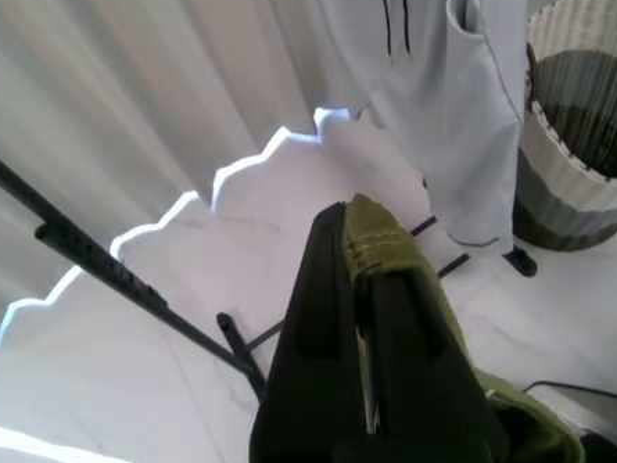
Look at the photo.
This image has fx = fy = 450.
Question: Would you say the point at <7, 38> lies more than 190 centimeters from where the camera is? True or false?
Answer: False.

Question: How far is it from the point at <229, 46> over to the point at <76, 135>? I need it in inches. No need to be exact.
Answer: About 18 inches apart.

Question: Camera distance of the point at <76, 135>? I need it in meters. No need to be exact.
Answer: Its depth is about 1.16 meters.

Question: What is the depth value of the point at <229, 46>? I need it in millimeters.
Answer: Roughly 1217 millimeters.

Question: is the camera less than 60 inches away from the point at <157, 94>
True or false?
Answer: True.

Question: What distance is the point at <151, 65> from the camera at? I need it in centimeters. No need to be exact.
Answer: Looks like 115 centimeters.

